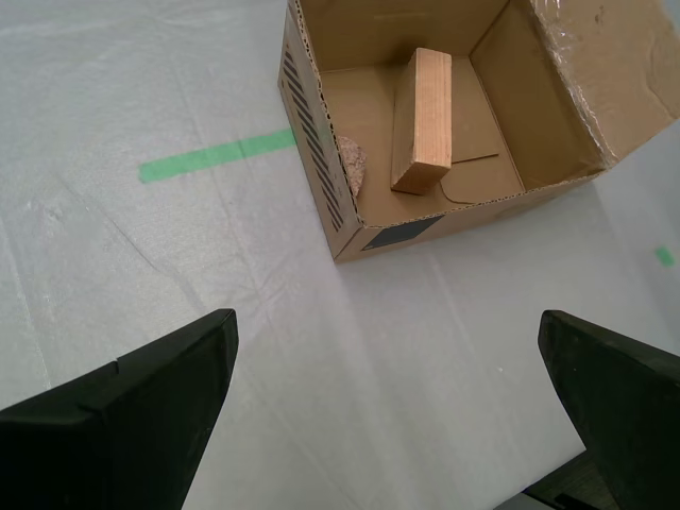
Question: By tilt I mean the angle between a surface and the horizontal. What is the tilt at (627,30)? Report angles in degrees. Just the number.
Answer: 53

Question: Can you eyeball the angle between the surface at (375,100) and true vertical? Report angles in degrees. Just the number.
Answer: 90

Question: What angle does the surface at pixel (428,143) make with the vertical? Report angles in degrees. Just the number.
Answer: 88

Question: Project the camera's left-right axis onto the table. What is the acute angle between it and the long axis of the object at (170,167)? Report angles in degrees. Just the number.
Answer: 22

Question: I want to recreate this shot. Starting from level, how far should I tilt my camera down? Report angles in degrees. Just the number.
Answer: 71

